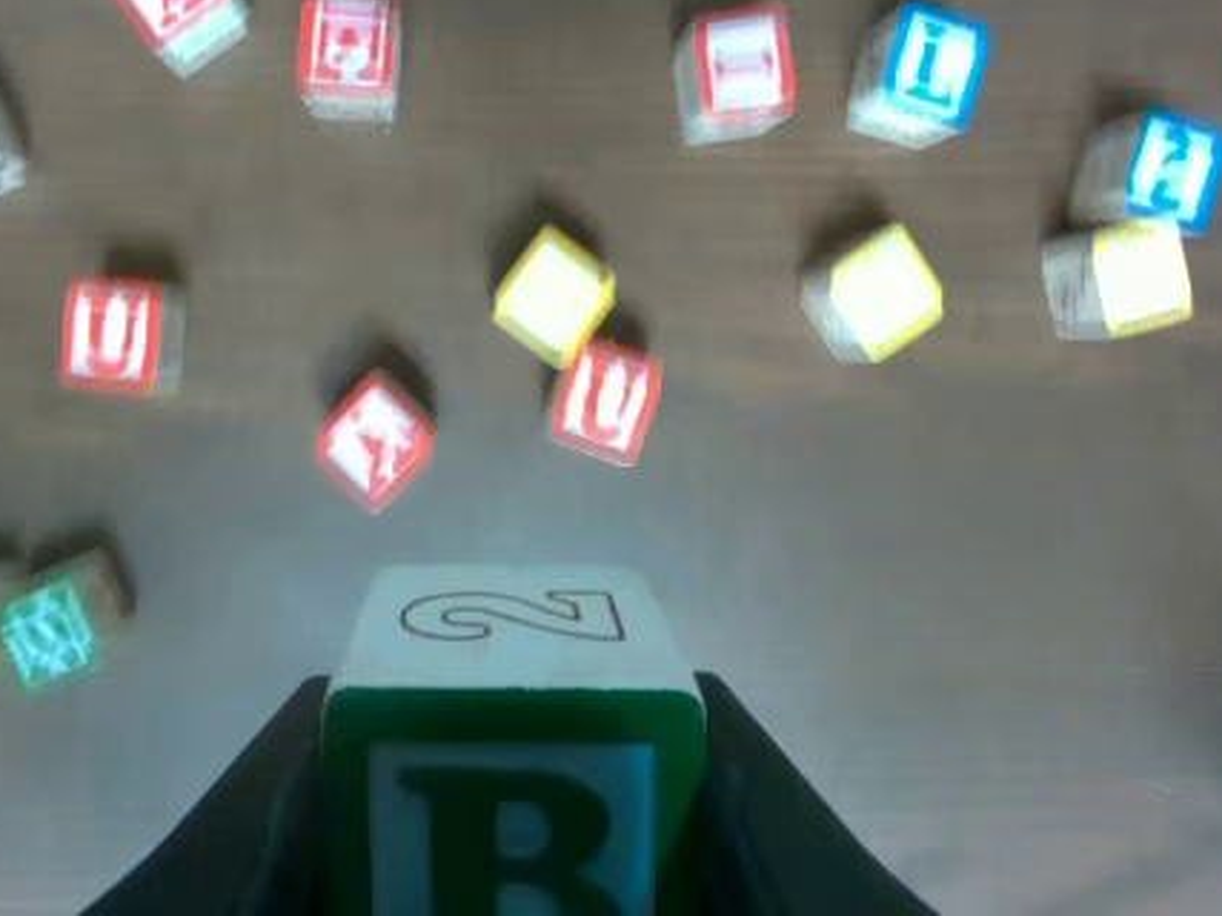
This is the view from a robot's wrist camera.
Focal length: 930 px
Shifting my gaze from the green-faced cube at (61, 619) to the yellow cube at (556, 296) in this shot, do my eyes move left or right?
right
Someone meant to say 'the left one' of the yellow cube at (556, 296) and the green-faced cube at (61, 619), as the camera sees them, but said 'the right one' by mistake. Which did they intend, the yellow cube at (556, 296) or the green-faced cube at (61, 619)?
the green-faced cube
